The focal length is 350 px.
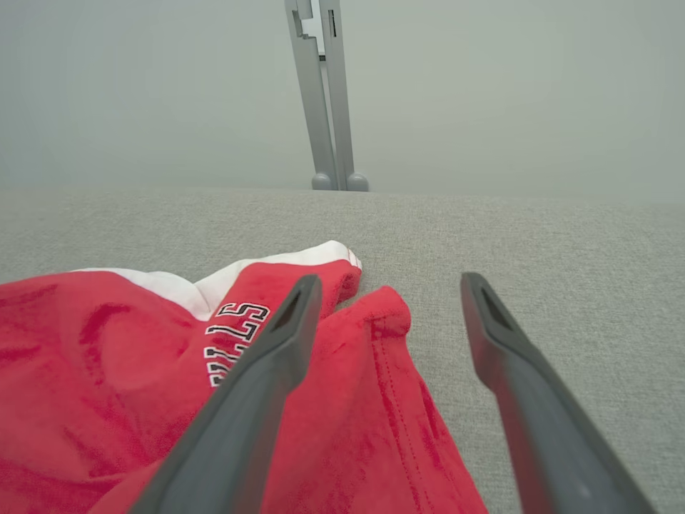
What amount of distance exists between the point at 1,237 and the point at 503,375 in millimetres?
462

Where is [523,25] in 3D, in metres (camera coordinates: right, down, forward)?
(0.250, -0.322, 0.458)

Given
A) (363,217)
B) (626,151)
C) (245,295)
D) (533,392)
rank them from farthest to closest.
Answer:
(626,151) → (363,217) → (245,295) → (533,392)

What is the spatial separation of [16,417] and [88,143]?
2.495ft

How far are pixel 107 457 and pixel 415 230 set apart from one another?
0.792 ft

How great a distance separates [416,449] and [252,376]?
0.107 meters

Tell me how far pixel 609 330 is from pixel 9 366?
0.340 metres

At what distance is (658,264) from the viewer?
23.8cm

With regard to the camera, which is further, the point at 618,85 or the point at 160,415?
the point at 618,85

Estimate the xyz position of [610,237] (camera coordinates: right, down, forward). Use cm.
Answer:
(22.1, -1.6, 26.9)

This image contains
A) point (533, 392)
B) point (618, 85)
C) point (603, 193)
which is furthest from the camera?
point (603, 193)

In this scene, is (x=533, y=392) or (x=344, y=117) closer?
(x=533, y=392)

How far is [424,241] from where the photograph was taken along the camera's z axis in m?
0.284

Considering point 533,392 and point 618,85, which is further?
point 618,85

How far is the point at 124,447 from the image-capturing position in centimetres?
15.7

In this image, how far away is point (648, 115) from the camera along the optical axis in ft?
1.590

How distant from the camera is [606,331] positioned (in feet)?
0.651

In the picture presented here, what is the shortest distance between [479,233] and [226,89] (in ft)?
1.732

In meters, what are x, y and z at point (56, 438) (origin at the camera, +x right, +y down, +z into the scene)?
(-0.123, 0.078, 0.159)

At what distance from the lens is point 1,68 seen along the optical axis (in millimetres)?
683

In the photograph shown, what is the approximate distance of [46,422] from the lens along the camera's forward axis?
0.165m

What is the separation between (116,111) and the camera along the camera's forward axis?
69.2 centimetres

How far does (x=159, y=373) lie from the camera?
161 millimetres
